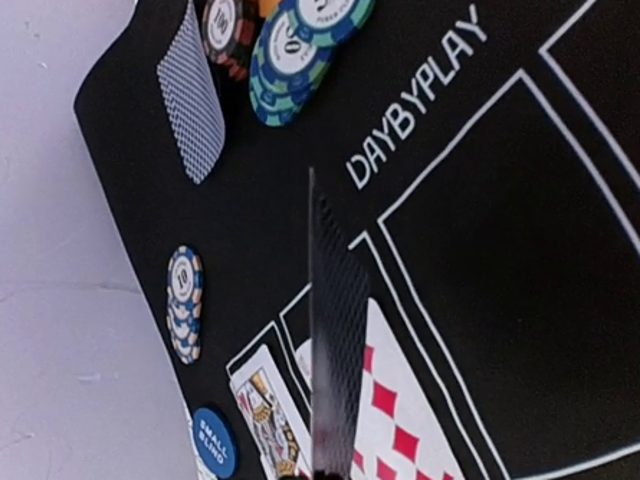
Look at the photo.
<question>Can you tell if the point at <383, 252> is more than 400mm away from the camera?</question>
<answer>No</answer>
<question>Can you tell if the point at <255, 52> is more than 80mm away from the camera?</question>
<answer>Yes</answer>
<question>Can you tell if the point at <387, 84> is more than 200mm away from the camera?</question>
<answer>No</answer>
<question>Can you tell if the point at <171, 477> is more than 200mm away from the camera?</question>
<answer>Yes</answer>
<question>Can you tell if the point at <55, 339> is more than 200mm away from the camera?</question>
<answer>Yes</answer>
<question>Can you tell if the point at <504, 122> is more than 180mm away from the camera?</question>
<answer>No</answer>
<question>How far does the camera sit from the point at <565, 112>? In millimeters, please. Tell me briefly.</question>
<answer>Approximately 103mm.</answer>
